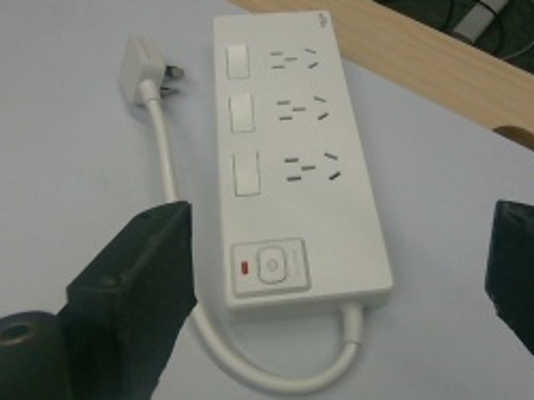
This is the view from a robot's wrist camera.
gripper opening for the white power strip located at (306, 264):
0.082 m
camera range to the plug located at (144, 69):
0.287 m
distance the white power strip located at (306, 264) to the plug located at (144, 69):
0.160 m
